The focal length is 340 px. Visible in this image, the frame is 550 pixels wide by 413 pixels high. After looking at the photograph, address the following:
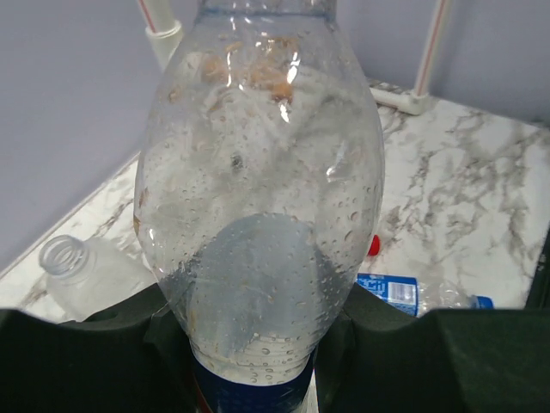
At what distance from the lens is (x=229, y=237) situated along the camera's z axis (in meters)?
0.063

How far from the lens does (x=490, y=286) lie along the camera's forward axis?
0.470 metres

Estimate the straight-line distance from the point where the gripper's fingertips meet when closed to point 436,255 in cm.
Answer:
43.5

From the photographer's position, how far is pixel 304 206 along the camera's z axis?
63mm

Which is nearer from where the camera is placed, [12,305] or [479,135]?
[12,305]

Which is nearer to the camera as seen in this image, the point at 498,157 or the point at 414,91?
the point at 498,157

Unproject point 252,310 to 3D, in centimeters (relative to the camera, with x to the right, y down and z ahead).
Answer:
(-0.5, 1.9, 6.4)

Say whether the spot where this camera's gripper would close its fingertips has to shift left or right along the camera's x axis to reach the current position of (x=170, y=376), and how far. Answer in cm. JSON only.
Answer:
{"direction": "left", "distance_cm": 2.1}

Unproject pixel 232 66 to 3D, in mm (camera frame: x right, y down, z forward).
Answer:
(-9, -27, 64)

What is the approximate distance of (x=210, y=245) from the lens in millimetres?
64

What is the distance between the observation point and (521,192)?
55.1cm

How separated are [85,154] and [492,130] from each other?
76.8 centimetres

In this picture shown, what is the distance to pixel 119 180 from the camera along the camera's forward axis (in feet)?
2.178

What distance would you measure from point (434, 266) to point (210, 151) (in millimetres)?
504

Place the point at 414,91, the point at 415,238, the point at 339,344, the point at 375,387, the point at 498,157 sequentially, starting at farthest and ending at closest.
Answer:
1. the point at 414,91
2. the point at 498,157
3. the point at 415,238
4. the point at 339,344
5. the point at 375,387

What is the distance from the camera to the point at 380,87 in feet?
2.424

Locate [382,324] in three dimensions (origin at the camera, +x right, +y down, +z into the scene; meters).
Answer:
(0.021, 0.022, 0.066)

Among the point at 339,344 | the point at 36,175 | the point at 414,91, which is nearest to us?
the point at 339,344

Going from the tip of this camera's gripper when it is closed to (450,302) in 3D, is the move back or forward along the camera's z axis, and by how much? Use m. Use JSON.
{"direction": "forward", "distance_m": 0.308}

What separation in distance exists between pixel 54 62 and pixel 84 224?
0.272 metres

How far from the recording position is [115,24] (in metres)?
0.568

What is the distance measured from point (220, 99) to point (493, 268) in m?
0.541

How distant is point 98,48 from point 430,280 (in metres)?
0.647

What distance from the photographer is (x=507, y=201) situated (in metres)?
0.545

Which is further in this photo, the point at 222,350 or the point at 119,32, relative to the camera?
the point at 119,32

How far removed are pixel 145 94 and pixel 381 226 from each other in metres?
0.524

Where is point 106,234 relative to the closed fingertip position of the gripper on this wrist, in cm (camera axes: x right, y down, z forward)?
(-29.5, 2.3, 44.2)
